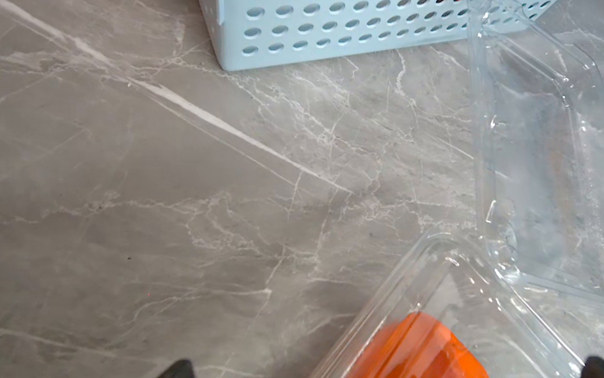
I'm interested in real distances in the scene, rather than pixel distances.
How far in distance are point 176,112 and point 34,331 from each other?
0.356 ft

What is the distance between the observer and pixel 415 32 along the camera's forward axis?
0.257 meters

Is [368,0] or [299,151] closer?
[368,0]

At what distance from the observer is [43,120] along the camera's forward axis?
0.727ft

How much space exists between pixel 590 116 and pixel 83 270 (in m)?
0.369

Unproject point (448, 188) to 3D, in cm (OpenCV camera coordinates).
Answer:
(9.8, 0.0, 24.8)

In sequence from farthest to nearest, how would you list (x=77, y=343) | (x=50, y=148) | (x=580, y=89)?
(x=580, y=89), (x=50, y=148), (x=77, y=343)

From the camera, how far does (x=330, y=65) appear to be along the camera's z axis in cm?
26.2

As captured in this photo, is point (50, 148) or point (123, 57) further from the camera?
point (123, 57)

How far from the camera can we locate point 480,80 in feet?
0.904

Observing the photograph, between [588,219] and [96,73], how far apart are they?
0.332m

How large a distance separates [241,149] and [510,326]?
0.189m

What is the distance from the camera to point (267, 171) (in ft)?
0.760

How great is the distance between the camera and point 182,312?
204 mm

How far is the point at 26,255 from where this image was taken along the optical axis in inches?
7.99

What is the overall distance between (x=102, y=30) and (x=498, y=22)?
266mm

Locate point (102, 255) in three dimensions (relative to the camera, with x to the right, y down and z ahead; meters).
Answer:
(-0.086, 0.027, 0.207)

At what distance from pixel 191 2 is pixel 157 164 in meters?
0.102

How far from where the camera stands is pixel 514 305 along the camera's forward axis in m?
0.229

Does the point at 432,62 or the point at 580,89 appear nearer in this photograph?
the point at 432,62

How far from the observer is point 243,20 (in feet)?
0.661

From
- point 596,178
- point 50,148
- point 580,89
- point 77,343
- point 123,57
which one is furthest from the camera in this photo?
point 580,89

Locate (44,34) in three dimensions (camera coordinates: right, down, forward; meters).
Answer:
(-0.129, -0.077, 0.235)
